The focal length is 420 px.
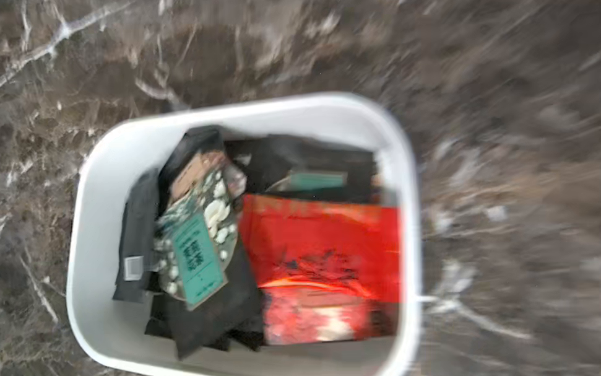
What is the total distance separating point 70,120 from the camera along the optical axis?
16.05 inches

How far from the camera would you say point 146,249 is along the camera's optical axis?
31.1 cm

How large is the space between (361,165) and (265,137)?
0.070 metres

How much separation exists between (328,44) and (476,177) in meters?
0.141

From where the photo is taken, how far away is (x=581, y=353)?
26.0 cm

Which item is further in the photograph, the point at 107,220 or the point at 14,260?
the point at 14,260

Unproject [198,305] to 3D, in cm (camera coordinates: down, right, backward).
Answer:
(7.1, -6.8, -26.8)

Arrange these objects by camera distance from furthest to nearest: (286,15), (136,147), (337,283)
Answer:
1. (286,15)
2. (136,147)
3. (337,283)

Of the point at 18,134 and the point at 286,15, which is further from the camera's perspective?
the point at 18,134

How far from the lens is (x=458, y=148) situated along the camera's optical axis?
295 millimetres

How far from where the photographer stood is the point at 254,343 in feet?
0.987

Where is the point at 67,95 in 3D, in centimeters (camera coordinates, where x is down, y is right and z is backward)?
(-9.3, -25.3, -41.4)

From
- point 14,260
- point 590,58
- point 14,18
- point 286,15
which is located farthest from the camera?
point 14,18

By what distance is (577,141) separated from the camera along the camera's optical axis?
10.88 inches

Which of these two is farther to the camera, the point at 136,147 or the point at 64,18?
the point at 64,18

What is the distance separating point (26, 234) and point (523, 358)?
43.7cm

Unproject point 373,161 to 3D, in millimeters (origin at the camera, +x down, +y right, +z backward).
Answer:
(-17, 48, -299)

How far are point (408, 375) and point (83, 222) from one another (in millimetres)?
251

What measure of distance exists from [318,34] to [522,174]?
0.171 meters

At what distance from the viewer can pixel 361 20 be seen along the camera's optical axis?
32.9 cm

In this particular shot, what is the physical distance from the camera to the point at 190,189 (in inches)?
10.98

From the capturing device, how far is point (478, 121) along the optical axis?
11.57 inches

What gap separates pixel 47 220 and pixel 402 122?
1.151 ft
